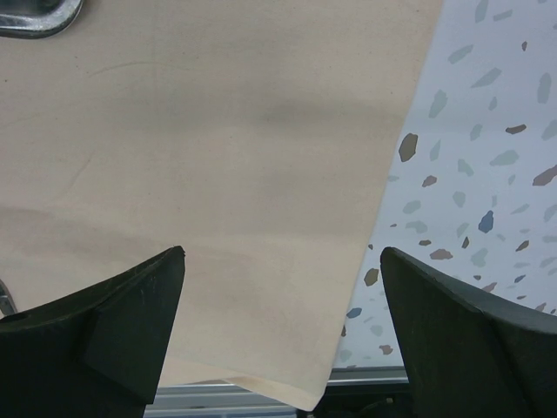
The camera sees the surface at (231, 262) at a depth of 27.2 centimetres.
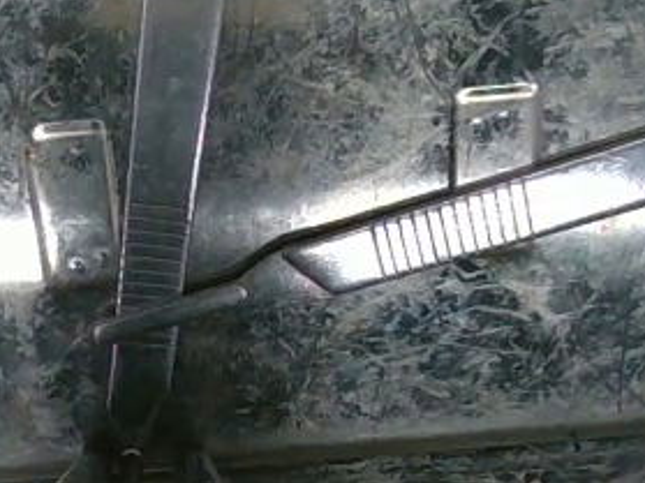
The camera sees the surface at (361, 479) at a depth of 14.8 centimetres.
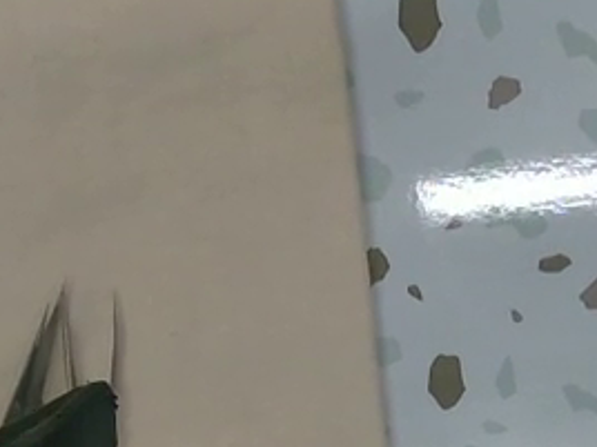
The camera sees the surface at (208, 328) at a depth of 28.3 centimetres.
